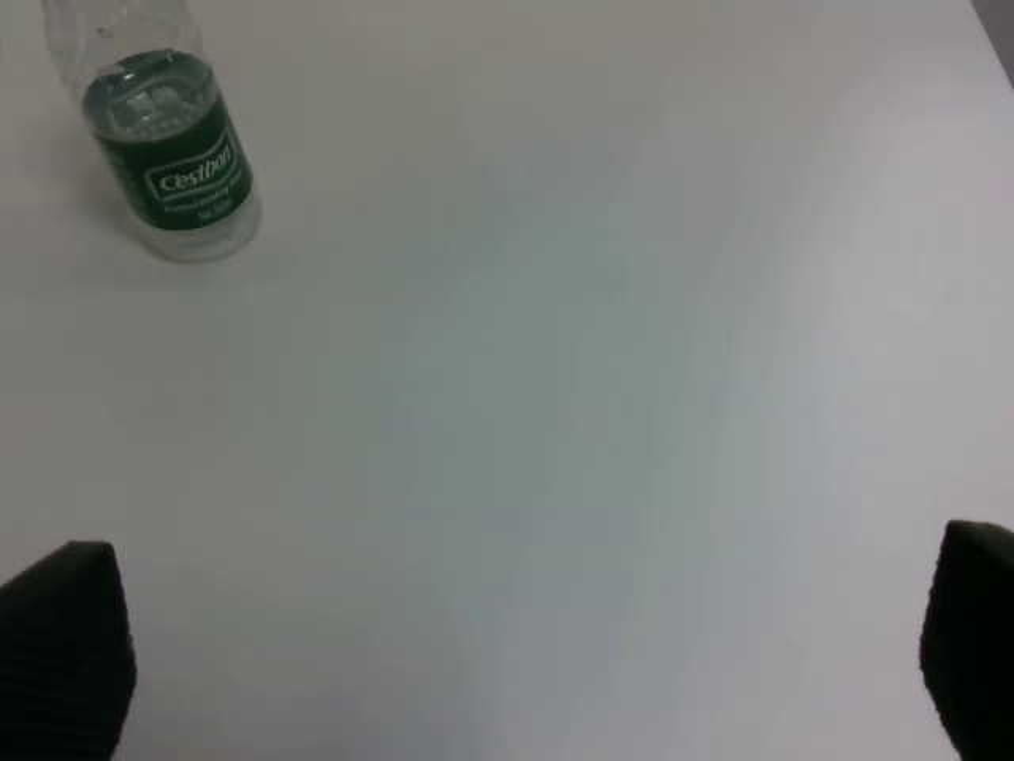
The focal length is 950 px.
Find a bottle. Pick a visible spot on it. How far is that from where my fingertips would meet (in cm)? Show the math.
Where the fingertips would meet: at (540, 631), depth ≈ 12.0 cm
Bottle: at (129, 56), depth ≈ 35.6 cm
Ahead = object depth - fingertip depth = 35.6 - 12.0 = 23.6 cm
Right of the fingertips ≈ -14.3 cm
Down from the fingertips ≈ -15.2 cm
Total distance = sqrt(ahead^2 + right^2 + down^2) = sqrt(23.6^2 + (-14.3)^2 + (-15.2)^2) = 31.5 cm
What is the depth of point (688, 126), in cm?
48.6
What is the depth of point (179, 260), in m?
0.43
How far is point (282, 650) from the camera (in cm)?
33.0
